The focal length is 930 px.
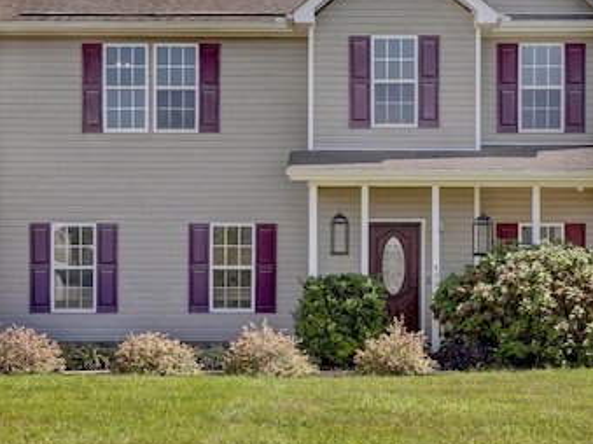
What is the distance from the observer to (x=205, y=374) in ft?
43.8

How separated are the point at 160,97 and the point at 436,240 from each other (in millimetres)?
5560

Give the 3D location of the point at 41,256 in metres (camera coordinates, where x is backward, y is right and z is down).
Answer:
(-16.77, -4.57, 0.60)

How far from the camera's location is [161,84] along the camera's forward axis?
16710 mm

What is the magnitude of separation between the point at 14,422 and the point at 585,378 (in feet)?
23.1

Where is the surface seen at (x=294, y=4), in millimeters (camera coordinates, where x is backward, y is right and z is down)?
(-17020, -32, -4024)

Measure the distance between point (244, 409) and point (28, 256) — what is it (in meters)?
8.29

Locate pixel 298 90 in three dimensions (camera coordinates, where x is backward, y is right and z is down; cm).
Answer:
(-1664, 3, -238)

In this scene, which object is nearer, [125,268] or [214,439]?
[214,439]

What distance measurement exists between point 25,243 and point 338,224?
5634 millimetres

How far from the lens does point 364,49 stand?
1608 centimetres

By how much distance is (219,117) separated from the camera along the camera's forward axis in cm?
1665

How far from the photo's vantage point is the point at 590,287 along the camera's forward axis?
13.6m

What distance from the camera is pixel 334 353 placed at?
14334mm

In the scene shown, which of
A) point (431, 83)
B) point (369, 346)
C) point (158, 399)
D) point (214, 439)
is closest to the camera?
point (214, 439)

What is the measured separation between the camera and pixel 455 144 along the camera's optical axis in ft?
53.1

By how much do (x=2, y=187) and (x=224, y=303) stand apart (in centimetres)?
449

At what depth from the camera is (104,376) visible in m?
12.7

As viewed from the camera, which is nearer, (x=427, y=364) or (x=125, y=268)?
(x=427, y=364)

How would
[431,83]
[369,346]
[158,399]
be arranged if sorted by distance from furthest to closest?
1. [431,83]
2. [369,346]
3. [158,399]

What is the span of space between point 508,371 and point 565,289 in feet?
4.98

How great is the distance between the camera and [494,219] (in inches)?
658
